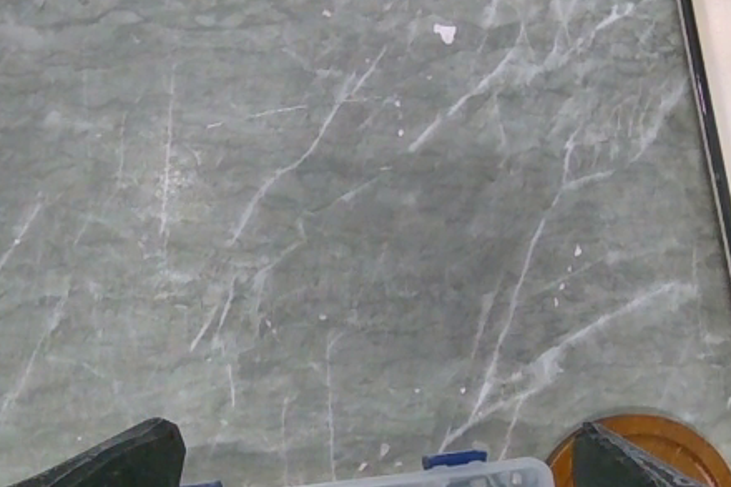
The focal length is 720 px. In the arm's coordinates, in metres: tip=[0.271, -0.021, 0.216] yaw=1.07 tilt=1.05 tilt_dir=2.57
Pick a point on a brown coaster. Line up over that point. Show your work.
Brown coaster: at (700, 459)
Going straight down, the gripper lands at: (334, 448)
Error right in the picture ≈ 0.183 m
Error up in the picture ≈ -0.003 m
Picture right, in the arm's axes = (cos(yaw), sin(yaw)) = (cos(1.07), sin(1.07)) = (0.480, 0.877)
Picture up, in the arm's axes = (-sin(yaw), cos(yaw)) = (-0.877, 0.480)
Move = error right · picture right + error up · picture up = 0.183 · (0.480, 0.877) + (-0.003) · (-0.877, 0.480) = (0.090, 0.159) m
New position = tip + move = (0.271, -0.021) + (0.090, 0.159) = (0.361, 0.138) m
Length of the move = √(0.090² + 0.159²) = 0.183 m
Already lined up (within 0.02 m)? 0.183 ≥ 0.02, so no
